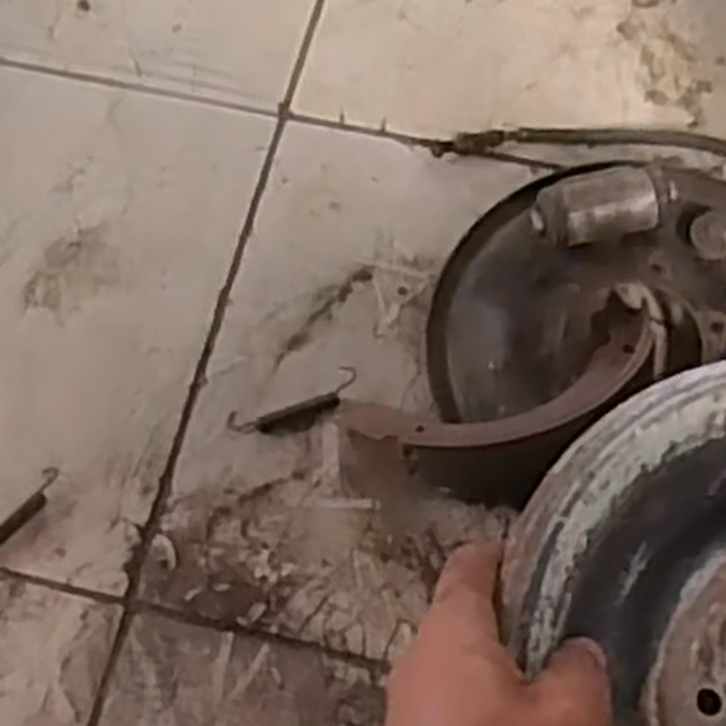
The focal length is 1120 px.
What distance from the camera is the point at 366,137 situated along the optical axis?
882mm

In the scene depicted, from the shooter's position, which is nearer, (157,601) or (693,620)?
(693,620)

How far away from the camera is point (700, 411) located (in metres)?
0.426

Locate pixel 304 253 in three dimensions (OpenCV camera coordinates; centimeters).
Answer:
(-4.3, -8.1, 83.3)

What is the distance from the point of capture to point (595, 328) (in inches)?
31.77

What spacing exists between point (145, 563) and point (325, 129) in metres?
0.370

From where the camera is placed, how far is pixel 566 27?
0.933 meters

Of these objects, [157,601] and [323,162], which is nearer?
[157,601]

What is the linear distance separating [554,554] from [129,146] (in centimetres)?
58.4

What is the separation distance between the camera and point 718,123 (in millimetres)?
898

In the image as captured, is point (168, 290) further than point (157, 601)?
Yes

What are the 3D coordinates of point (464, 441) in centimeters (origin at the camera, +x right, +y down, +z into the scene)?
(6.7, 5.2, 74.8)

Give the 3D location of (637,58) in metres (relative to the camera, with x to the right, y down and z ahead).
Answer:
(0.219, -0.244, 0.924)

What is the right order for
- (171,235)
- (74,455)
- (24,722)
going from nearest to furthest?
1. (24,722)
2. (74,455)
3. (171,235)

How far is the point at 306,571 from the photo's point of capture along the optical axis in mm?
730

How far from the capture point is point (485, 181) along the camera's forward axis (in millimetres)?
869

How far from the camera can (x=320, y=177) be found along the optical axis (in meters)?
0.864

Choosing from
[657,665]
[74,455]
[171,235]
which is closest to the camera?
[657,665]

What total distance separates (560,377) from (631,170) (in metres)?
0.147

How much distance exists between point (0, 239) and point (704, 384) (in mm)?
567

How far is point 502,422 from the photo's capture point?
2.451 ft

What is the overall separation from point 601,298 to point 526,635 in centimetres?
48.4

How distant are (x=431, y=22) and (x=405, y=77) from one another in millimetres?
61
